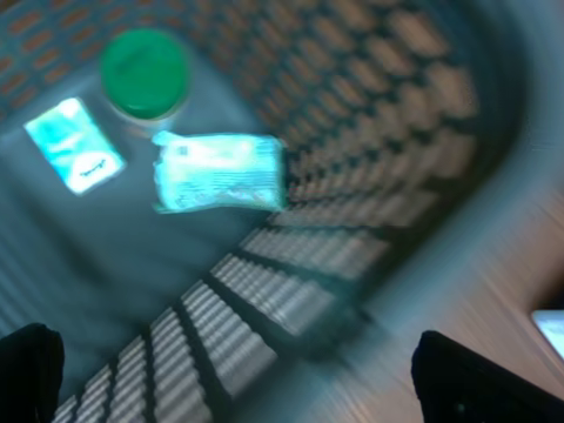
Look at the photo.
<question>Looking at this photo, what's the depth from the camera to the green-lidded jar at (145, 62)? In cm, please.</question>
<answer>Around 30.0 centimeters.</answer>
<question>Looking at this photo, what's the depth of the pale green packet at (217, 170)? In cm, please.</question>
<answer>Around 35.9 centimeters.</answer>
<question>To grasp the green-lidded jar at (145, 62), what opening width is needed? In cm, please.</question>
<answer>Close to 6.7 centimeters.</answer>
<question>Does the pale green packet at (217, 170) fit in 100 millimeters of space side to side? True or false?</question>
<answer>true</answer>
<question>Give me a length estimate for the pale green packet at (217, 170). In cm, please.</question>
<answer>close to 12.0 centimeters</answer>
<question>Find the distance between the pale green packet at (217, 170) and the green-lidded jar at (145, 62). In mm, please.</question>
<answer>Somewhere around 113 millimeters.</answer>
